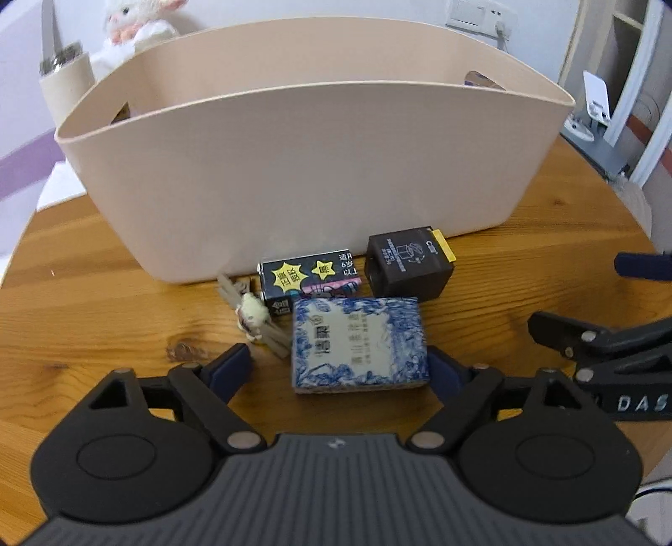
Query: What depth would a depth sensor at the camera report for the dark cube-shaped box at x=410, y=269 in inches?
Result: 6.3 inches
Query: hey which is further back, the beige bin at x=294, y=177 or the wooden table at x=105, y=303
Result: the wooden table
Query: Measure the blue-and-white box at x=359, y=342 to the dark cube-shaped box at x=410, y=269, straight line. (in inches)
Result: 1.9 inches
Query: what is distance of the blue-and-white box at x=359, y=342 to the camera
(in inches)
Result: 5.5 inches
